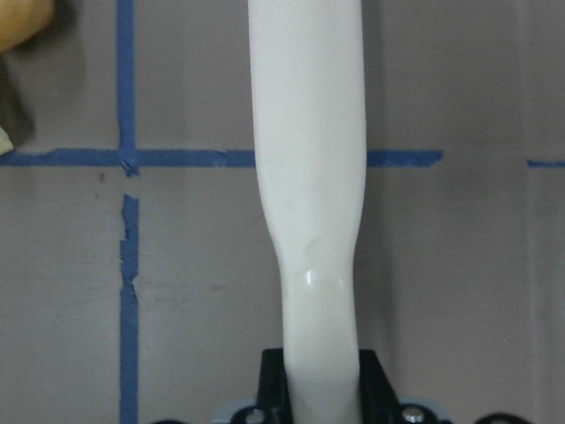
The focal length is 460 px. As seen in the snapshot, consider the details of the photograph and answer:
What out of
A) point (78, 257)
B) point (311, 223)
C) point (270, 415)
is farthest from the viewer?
point (78, 257)

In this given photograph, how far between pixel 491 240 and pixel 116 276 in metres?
0.217

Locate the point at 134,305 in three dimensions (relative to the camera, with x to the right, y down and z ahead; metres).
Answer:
(-0.082, 0.052, 0.256)

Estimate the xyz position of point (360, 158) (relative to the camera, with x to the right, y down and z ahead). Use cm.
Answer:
(2.6, -1.8, 15.7)

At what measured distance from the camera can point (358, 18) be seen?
6.23 inches

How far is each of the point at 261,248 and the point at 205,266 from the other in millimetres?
33

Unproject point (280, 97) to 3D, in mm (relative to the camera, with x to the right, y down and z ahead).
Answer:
(-1, -38, 153)

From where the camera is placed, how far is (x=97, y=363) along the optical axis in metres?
0.253

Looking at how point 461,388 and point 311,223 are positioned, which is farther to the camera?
point 461,388

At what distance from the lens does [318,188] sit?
14.9cm

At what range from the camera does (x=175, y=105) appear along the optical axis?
0.863ft

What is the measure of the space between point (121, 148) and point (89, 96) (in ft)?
0.113

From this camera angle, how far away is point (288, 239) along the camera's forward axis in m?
0.151

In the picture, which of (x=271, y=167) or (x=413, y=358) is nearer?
(x=271, y=167)

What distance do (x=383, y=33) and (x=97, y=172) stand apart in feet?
0.607

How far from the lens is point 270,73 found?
0.155 metres

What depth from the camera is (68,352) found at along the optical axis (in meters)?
0.252

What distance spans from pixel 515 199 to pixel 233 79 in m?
0.180

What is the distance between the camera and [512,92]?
276 mm

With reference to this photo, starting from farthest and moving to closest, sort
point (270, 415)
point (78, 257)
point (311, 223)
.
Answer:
point (78, 257) → point (311, 223) → point (270, 415)

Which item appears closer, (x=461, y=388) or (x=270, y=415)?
(x=270, y=415)

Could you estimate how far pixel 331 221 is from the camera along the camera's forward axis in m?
0.149

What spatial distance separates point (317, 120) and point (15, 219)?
193mm
